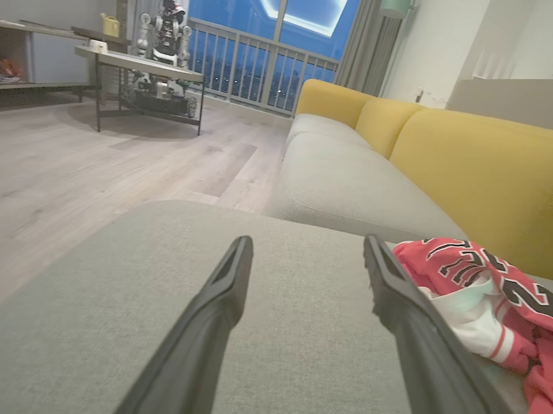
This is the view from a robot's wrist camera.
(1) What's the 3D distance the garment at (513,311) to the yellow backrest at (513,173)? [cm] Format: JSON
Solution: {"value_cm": 60.5}
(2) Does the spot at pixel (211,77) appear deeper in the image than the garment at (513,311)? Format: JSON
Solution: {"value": true}
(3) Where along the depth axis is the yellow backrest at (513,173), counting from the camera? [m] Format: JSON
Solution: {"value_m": 0.696}
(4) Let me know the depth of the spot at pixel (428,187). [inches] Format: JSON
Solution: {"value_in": 44.0}
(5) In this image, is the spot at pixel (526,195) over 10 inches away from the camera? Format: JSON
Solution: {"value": true}
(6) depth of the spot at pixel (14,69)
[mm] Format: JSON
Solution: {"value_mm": 1952}
